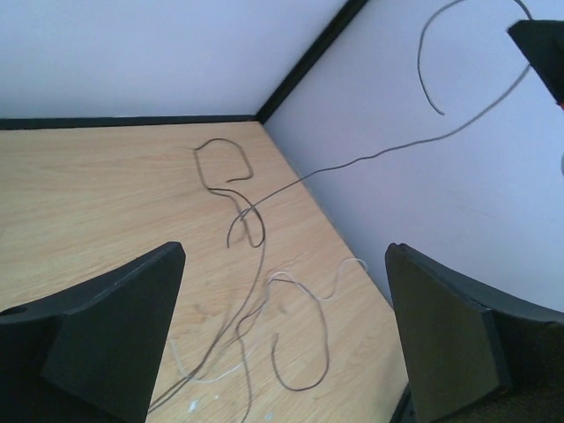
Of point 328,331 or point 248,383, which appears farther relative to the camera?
point 328,331

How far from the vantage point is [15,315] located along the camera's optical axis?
69 millimetres

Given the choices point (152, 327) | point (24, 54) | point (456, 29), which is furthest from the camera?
point (456, 29)

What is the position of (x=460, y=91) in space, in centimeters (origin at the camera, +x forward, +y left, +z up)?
(69.7, -37.1, 24.1)

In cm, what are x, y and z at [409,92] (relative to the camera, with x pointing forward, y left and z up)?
(75.4, -28.8, 25.6)

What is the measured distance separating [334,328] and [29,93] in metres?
0.633

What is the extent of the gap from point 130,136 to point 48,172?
166mm

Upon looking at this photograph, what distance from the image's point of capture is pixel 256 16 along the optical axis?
64.6 centimetres

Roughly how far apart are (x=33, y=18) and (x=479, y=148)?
30.35 inches

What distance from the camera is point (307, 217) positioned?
0.815 meters

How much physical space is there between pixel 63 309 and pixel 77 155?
0.537m

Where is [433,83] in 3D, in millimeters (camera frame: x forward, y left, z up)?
(722, -326, 266)

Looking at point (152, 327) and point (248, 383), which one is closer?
point (152, 327)

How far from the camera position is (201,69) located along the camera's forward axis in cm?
67.9

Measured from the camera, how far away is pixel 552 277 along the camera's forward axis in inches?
26.70

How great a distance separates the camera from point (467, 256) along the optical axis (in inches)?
30.00

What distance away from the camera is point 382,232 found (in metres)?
0.866

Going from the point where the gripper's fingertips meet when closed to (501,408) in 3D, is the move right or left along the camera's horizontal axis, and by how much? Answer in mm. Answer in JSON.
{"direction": "right", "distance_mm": 54}

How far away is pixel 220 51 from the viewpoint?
2.192ft

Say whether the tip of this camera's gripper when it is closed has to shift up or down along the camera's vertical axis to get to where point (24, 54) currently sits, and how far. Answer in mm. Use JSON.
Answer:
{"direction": "up", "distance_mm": 220}

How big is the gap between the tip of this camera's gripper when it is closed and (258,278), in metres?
0.477

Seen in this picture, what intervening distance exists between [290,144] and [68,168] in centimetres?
58.0

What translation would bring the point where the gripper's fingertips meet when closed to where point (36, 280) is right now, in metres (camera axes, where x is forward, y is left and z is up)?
(0.255, 0.278, -0.066)

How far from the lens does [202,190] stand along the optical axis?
65.2 cm

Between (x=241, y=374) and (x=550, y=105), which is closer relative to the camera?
(x=241, y=374)

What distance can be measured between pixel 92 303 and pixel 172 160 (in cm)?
60.0

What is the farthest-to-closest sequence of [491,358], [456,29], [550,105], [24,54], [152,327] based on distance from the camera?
[456,29], [550,105], [24,54], [152,327], [491,358]
